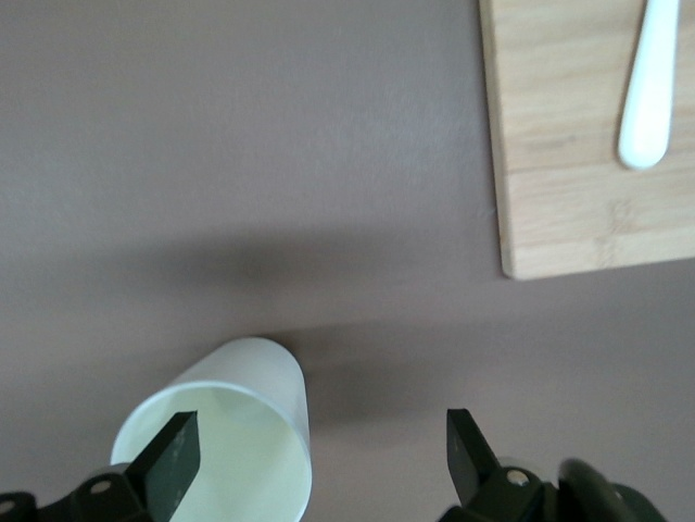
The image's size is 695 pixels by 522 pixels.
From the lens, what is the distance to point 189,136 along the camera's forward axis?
0.21 meters

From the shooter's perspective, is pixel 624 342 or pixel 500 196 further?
pixel 624 342

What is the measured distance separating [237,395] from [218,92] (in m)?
0.16

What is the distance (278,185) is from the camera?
0.717 feet

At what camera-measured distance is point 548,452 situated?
0.25 metres

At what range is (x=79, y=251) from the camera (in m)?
0.22

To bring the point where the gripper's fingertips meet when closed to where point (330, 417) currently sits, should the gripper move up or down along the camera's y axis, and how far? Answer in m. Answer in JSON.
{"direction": "down", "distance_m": 0.028}

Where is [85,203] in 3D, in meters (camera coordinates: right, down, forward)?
(-0.138, -0.031, 0.217)

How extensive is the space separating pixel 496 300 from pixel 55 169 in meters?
0.24

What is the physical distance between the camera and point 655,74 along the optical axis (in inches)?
7.75

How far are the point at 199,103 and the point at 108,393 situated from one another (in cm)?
16.6

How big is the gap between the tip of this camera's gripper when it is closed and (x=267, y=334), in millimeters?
78

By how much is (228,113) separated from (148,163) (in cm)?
4.9

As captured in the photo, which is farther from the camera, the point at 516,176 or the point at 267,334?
the point at 267,334

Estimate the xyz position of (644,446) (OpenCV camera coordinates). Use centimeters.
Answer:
(17.6, 10.9, 24.8)

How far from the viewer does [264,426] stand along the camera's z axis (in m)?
0.23

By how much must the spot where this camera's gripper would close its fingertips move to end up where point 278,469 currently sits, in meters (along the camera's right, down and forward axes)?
(-0.022, 0.036, 0.029)

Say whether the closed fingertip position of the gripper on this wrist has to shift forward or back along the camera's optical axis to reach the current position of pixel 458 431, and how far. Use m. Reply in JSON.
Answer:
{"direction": "back", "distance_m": 0.035}

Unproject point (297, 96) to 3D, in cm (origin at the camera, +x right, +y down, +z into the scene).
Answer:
(-2.7, -8.4, 21.2)

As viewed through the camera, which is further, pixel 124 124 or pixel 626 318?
pixel 626 318

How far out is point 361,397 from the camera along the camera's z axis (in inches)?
9.38

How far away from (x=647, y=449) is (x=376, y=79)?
0.27 metres

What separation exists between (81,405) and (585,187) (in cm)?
29.4

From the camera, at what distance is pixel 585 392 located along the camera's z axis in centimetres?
24.2

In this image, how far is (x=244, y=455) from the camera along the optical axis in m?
0.21
